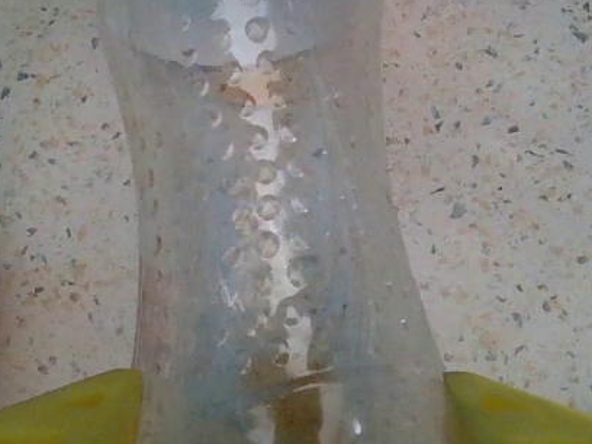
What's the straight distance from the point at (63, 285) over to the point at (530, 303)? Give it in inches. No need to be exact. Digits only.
5
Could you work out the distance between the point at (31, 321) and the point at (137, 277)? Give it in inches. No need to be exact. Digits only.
1
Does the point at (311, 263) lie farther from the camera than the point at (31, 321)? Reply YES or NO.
NO.
